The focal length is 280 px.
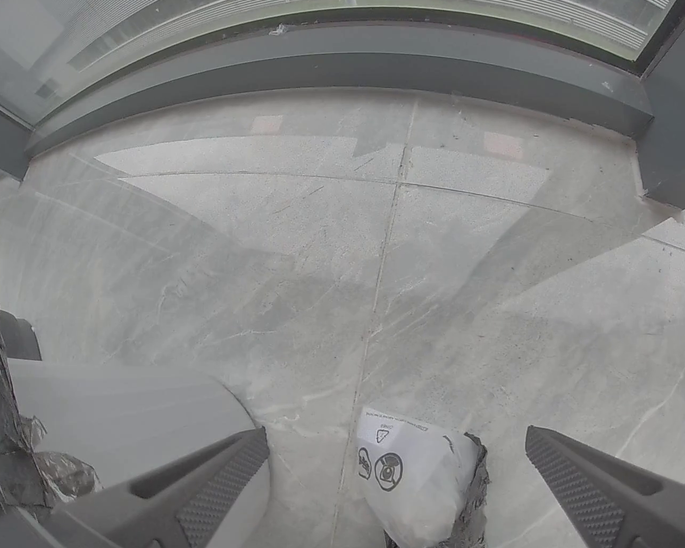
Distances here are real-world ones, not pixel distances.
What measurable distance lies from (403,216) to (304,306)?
118 millimetres

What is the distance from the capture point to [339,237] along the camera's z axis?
0.818 ft

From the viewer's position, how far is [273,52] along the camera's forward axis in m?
0.272

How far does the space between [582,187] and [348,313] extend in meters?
0.258

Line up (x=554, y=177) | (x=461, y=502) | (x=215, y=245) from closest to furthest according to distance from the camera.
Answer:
(x=461, y=502) → (x=554, y=177) → (x=215, y=245)

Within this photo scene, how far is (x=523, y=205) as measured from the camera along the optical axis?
214 mm

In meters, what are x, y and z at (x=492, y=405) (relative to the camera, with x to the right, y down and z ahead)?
(0.118, 0.106, 0.185)

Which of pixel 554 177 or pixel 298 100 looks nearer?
pixel 554 177

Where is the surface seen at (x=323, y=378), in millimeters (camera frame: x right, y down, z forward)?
(-18, 87, 225)

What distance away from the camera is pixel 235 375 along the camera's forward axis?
0.246 m

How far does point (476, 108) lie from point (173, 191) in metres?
0.362

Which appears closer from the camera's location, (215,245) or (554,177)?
(554,177)

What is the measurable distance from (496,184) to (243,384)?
0.298 metres

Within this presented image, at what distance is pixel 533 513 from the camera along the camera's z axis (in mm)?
150

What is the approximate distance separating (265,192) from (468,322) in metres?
0.231

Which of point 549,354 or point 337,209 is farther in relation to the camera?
point 337,209

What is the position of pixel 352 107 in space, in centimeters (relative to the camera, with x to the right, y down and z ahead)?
(0.6, -18.2, 28.0)

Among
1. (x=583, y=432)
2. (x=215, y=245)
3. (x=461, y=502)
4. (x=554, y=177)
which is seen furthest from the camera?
(x=215, y=245)

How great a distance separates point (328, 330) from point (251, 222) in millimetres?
135

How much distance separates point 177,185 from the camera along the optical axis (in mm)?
320

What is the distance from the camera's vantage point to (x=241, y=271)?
267 millimetres

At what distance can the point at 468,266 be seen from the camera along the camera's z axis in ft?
0.706

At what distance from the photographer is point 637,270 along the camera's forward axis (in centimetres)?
17.0
